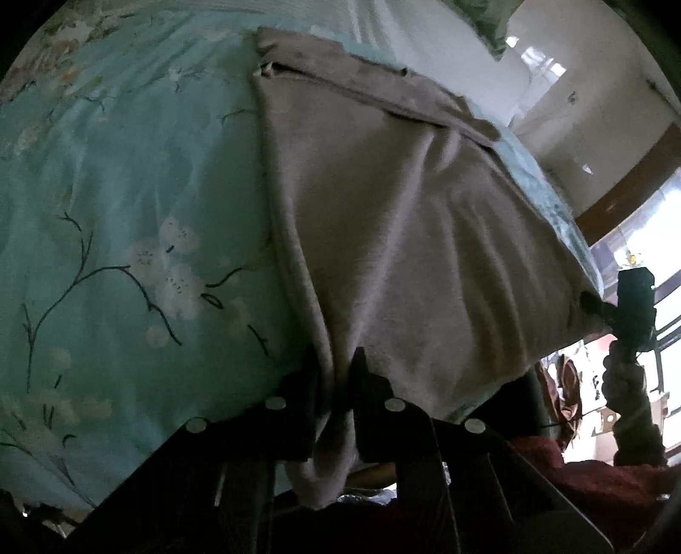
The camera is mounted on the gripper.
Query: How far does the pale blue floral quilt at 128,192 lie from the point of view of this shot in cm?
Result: 13.3
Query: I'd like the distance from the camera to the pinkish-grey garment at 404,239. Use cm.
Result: 20.3
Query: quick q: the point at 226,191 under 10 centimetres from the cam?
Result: Nope.
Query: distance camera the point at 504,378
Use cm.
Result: 18.4
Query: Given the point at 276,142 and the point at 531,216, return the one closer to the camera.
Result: point at 276,142
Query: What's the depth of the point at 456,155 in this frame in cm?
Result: 31.2
